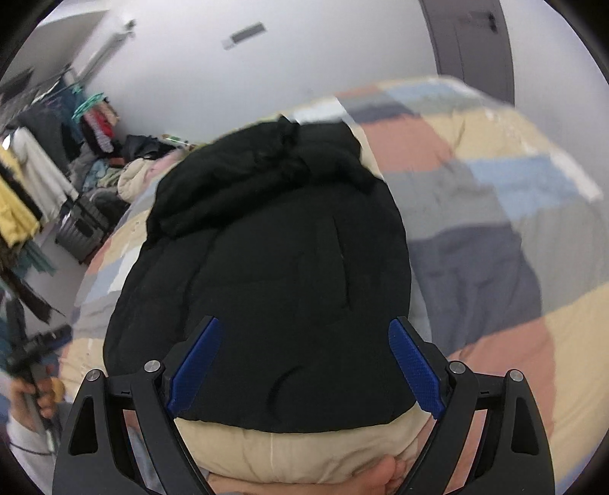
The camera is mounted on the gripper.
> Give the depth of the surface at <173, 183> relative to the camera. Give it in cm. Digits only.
39.8
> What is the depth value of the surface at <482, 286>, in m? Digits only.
0.213
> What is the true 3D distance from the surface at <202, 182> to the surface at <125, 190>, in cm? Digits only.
186.0
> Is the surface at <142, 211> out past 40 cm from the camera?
yes
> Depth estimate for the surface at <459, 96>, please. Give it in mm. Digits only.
489
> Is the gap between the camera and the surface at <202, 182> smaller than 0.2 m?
no
